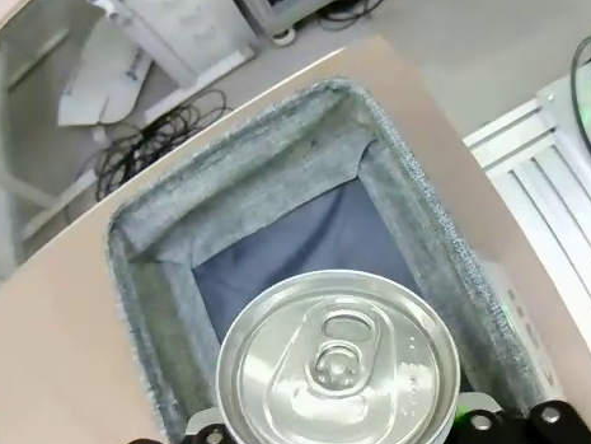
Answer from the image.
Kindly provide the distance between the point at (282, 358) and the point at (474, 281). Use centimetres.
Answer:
17 centimetres
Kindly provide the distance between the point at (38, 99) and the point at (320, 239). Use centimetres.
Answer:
211 centimetres
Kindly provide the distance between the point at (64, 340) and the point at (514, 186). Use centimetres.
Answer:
50 centimetres
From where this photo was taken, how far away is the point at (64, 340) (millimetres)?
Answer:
423 millimetres
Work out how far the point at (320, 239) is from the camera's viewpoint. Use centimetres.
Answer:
36 centimetres
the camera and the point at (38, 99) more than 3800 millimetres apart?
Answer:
nope
